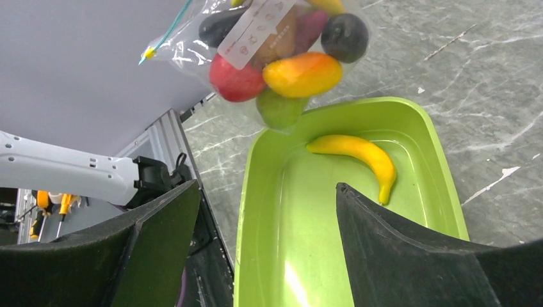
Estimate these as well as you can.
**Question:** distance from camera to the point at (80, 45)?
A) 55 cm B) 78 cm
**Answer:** A)

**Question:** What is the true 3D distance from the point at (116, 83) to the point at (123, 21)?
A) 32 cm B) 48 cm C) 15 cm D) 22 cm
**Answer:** C)

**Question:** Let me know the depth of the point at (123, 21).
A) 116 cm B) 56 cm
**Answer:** B)

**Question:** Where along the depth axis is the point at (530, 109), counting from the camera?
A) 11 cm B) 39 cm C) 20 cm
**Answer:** B)

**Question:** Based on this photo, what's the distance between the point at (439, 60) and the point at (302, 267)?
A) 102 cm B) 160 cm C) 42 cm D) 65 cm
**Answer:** C)

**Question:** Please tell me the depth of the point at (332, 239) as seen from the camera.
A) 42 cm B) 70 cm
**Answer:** A)

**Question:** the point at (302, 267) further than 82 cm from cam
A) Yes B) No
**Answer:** B)

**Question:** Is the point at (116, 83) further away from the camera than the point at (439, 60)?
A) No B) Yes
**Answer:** B)

